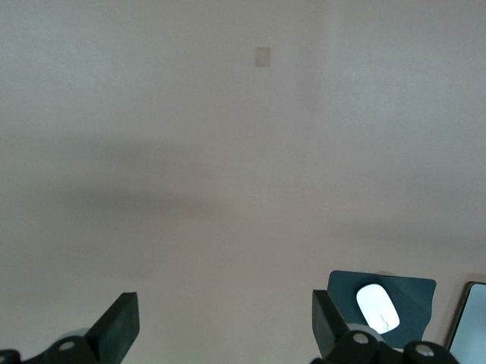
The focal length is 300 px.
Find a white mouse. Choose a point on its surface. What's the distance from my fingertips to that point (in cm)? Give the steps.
Where the fingertips would meet: pixel (226, 296), depth ≈ 16.4 cm
White mouse: pixel (375, 303), depth ≈ 54.1 cm
Ahead = object depth - fingertip depth = 54.1 - 16.4 = 37.7 cm
Right of the fingertips ≈ 25.1 cm
Down from the fingertips ≈ 15.7 cm
Distance = √(ahead² + right² + down²) = √(37.7² + 25.1² + 15.7²) = 47.9 cm
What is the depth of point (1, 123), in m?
0.483
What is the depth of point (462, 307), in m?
0.563
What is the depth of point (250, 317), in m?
0.573
